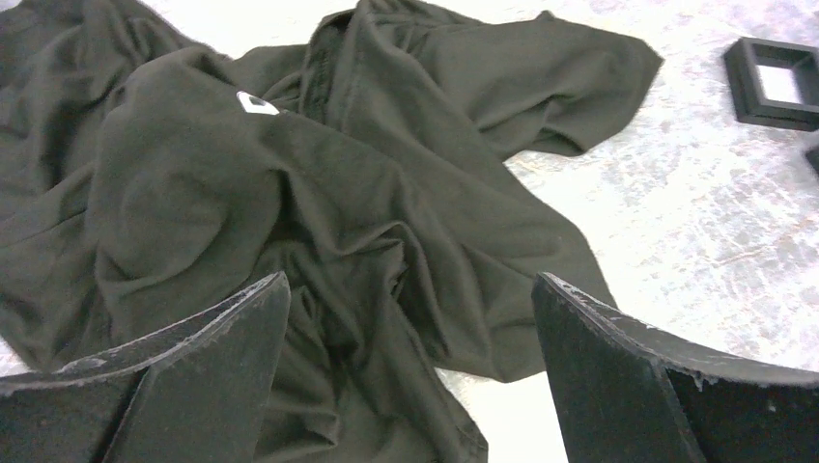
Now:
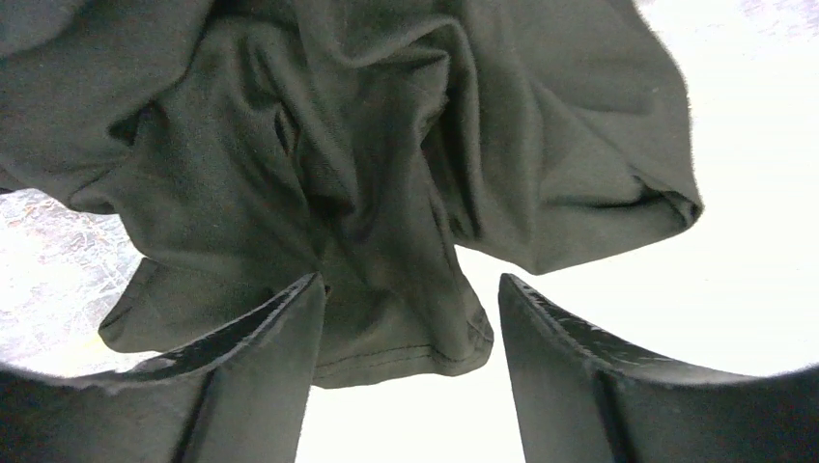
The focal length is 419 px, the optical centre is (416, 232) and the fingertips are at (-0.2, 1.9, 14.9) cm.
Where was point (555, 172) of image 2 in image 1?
[497, 302]
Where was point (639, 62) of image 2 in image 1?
[539, 222]
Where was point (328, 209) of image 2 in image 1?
[343, 354]
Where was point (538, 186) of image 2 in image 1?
[484, 312]
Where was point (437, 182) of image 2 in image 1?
[412, 320]
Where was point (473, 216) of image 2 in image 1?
[440, 339]
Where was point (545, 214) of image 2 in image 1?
[499, 333]
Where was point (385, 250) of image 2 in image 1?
[382, 371]
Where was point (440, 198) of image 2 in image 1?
[414, 329]
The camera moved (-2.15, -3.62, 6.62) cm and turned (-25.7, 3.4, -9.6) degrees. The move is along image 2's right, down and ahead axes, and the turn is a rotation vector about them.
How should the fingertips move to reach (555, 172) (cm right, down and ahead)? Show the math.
In image 1: (497, 302)
Lens distortion: small
With the camera's turn undone = (497, 302) rotated by (25.7, -3.4, 9.6) degrees = (476, 122)
Shift in x = 476 - 555 = -79 px
Pixels from centre = 476 - 416 = 60 px
Depth = (focal length × move right - pixels from centre × move ahead) / shift = (419 × (-2.15) - 60 × 6.62) / (-79) = (-900.85 - 397.2) / (-79) = -1298.05 / (-79) = 16.4 cm
Right of the camera = (x - centre x) × depth / focal length = (555 - 416) × 16.4 / 419 = 5.4 cm
Down from the camera = (y - centre y) × depth / focal length = (172 - 232) × 16.4 / 419 = -2.3 cm
Offset = (right, down, depth) - fingertips = (5.4, -2.3, 16.4) - (-0.2, 1.9, 14.9) = (5.6, -4.2, 1.5) cm
Between the fingers? no
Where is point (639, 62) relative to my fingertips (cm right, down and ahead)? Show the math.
In image 1: (539, 222)
Lens distortion: small
With the camera's turn undone = (539, 222) rotated by (25.7, -3.4, 9.6) degrees = (541, 43)
Shift in x = 541 - 639 = -98 px
Pixels from centre = 541 - 416 = 125 px
Depth = (focal length × move right - pixels from centre × move ahead) / shift = (419 × (-2.15) - 125 × 6.62) / (-98) = (-900.85 - 827.5) / (-98) = -1728.35 / (-98) = 17.6 cm
Right of the camera ≈ 9.5 cm
Down from the camera ≈ -7.3 cm
Offset = (right, down, depth) - fingertips = (9.5, -7.3, 17.6) - (-0.2, 1.9, 14.9) = (9.7, -9.2, 2.7) cm
Between the fingers? no
